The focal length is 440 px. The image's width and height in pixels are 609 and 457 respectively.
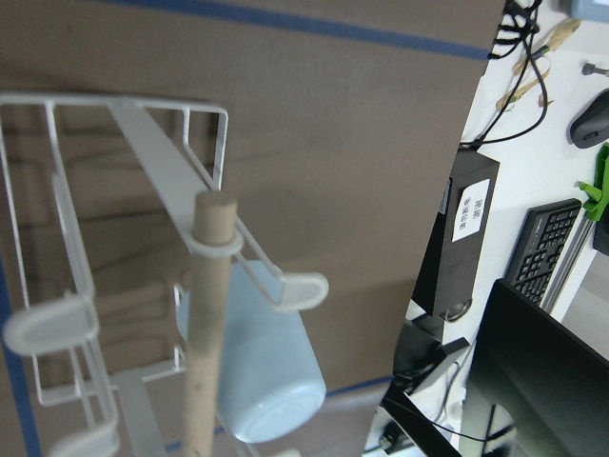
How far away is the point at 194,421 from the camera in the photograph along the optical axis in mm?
182

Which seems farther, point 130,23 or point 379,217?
point 379,217

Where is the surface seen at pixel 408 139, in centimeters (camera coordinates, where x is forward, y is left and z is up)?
(40.6, -9.5, 8.1)

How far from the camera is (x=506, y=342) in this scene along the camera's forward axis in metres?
0.552

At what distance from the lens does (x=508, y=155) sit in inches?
25.91

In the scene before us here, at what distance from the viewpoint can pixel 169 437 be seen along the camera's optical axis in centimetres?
43.7

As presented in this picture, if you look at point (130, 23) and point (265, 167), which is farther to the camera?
point (265, 167)

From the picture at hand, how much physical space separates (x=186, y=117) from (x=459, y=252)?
1.428 feet

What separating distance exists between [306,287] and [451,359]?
25.10 inches

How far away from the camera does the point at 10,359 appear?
0.317 metres

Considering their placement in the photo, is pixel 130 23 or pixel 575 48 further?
pixel 575 48

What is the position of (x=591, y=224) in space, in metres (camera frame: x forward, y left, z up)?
(0.898, -0.585, 0.006)

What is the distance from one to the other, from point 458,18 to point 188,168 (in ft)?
0.946

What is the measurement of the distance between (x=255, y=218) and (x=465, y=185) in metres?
0.297

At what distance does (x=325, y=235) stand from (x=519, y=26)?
30.2 centimetres

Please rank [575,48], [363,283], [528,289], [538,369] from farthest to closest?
1. [528,289]
2. [575,48]
3. [538,369]
4. [363,283]

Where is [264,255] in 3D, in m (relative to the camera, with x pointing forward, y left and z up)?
(0.205, 0.019, -0.013)

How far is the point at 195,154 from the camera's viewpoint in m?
0.310

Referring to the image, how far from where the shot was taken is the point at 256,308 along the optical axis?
246 mm

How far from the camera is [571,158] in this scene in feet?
2.465

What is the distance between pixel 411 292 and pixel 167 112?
0.355 m

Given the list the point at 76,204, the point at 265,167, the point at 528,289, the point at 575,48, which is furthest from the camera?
the point at 528,289

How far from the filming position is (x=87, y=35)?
9.74 inches
